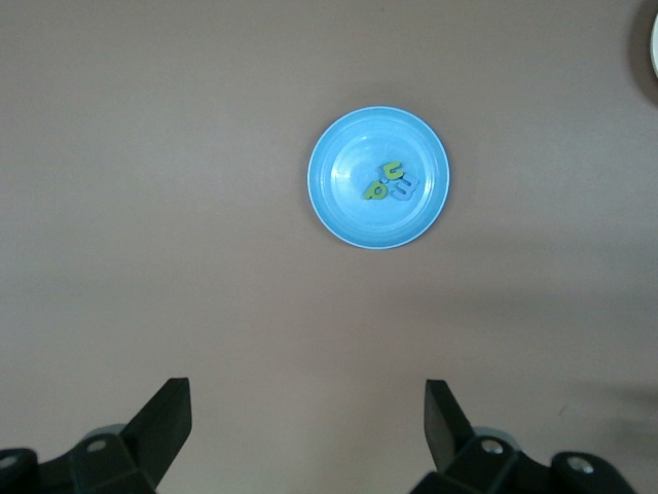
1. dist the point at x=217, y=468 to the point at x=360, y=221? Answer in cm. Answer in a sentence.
The real-world distance between the point at x=217, y=468 and the point at x=360, y=221 is approximately 48.6 cm.
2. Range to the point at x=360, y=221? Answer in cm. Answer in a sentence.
The point at x=360, y=221 lies at roughly 59.1 cm from the camera.
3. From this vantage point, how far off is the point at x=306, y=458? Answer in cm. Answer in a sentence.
Seen from the camera, the point at x=306, y=458 lies at a depth of 66.0 cm.
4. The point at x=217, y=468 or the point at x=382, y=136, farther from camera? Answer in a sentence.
Depth comparison of the point at x=217, y=468 and the point at x=382, y=136: the farther is the point at x=217, y=468.
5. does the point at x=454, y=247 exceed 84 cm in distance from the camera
Nope.
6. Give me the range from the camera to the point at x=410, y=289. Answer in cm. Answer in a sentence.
The point at x=410, y=289 has a depth from the camera of 60.7 cm.
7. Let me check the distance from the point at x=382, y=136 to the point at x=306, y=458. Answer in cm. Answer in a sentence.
The direct distance between the point at x=382, y=136 and the point at x=306, y=458 works out to 53.0 cm.
